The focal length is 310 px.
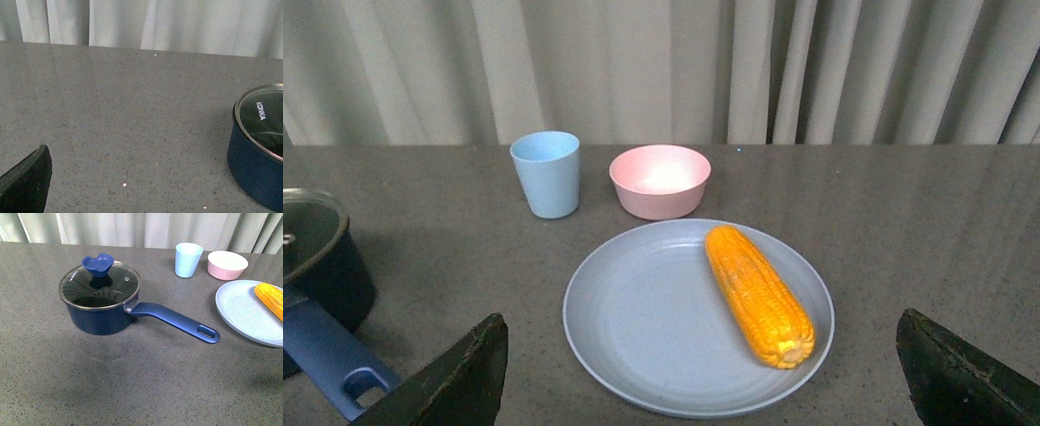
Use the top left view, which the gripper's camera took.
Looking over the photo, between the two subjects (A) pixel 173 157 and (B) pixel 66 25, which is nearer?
(A) pixel 173 157

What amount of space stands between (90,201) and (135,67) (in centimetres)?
36.7

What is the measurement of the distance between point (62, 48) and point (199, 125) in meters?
0.43

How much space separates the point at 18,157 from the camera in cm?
44.0

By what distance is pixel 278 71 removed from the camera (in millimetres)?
664

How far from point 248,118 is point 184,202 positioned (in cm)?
13.1

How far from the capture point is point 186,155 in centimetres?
44.7

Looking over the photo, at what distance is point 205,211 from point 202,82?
0.31m

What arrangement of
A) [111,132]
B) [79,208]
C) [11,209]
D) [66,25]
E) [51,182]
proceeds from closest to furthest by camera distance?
[11,209], [79,208], [51,182], [111,132], [66,25]

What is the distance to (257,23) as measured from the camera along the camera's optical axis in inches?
26.75

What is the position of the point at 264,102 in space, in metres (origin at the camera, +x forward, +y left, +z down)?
(0.413, -0.167, -0.006)

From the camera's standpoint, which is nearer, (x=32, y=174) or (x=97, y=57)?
(x=32, y=174)

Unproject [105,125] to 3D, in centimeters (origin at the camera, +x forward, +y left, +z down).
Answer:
(50.2, 5.9, 3.0)

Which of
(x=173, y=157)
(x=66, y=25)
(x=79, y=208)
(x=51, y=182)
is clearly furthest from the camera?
(x=66, y=25)

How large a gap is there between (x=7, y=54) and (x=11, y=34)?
0.09 m

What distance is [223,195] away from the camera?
0.39m

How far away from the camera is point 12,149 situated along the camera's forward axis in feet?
1.48

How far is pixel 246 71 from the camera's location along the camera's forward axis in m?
0.67

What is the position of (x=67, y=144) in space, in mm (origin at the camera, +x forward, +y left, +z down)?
(461, 110, 57)

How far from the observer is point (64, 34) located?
0.73 metres

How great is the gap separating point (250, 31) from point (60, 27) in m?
0.44

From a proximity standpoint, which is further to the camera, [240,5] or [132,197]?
[240,5]

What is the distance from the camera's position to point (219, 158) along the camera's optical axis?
441mm
